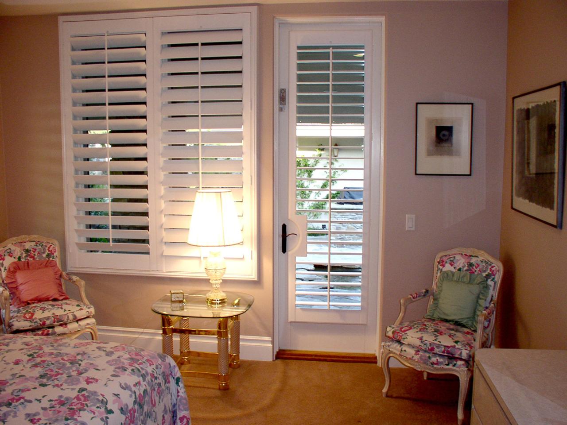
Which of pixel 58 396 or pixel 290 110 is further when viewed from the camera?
pixel 290 110

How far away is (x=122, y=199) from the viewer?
368cm

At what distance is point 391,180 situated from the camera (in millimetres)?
3350

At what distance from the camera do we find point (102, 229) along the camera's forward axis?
11.9 ft

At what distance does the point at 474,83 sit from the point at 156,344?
3.10 metres

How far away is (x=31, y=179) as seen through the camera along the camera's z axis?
3.75 m

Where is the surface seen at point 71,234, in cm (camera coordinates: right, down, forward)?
(-169, 18, 368)

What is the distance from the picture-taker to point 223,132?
3.42 meters

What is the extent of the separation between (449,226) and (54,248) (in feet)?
9.89

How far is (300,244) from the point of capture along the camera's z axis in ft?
11.7

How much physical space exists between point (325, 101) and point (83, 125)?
1881 mm

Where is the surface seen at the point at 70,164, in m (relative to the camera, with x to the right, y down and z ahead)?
(-1.68, -0.38, 3.64)

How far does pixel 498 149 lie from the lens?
328 centimetres

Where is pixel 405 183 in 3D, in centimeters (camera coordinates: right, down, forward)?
(88, -21, 335)

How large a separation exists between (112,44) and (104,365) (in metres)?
2.53

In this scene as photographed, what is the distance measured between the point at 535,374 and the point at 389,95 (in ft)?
7.00

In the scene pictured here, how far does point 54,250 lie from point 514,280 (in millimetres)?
3368

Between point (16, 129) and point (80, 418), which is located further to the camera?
point (16, 129)

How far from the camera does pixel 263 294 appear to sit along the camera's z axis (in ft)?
11.6

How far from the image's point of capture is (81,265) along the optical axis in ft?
12.2
